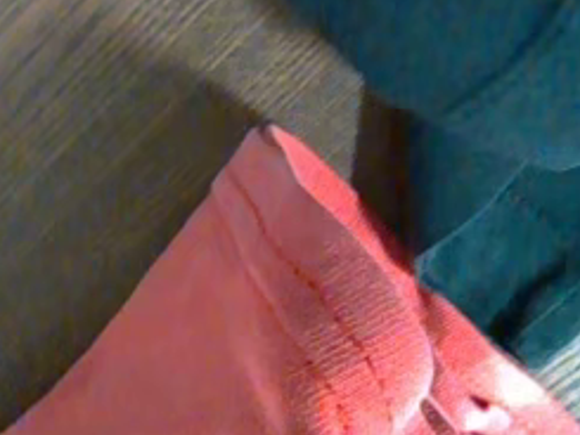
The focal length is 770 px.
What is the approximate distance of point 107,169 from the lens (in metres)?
0.163

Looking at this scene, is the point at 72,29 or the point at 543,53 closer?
the point at 543,53

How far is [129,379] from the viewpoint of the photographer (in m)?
0.166

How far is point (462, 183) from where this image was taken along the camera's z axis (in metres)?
0.145

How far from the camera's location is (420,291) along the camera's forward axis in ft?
0.525

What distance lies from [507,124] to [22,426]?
0.127 metres

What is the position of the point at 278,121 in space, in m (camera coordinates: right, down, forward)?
(-0.002, -0.020, 0.159)

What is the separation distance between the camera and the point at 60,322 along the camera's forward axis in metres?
0.174

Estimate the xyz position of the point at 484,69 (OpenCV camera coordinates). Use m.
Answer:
(0.032, -0.024, 0.127)

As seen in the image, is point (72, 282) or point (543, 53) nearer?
point (543, 53)

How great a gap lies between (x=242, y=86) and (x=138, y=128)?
24mm

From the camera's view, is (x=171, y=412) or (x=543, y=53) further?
(x=171, y=412)

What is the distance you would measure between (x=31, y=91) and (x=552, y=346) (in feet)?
0.397

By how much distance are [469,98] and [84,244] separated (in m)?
0.089

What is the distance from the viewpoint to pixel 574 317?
16.0 centimetres

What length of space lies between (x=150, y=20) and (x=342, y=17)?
4.5 centimetres

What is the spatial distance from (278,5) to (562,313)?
8.6 cm

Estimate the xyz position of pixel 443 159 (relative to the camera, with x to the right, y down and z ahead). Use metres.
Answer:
(0.029, -0.011, 0.145)

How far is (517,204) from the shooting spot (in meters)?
0.158

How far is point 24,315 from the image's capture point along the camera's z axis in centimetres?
17.4

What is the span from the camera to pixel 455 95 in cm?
12.8
